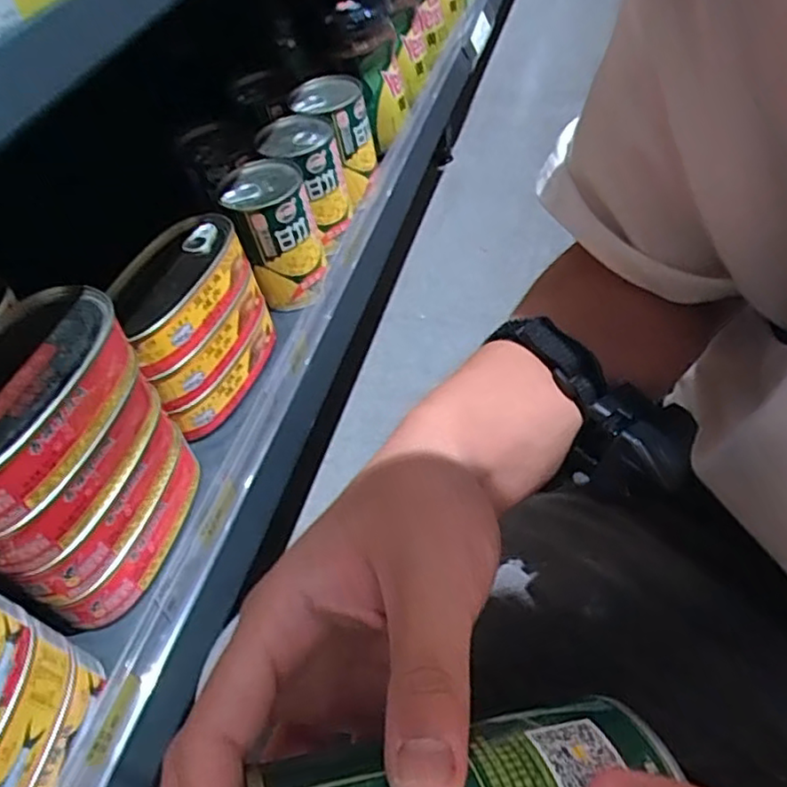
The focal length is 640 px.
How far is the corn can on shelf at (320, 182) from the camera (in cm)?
61.7
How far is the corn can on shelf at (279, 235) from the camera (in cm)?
57.8
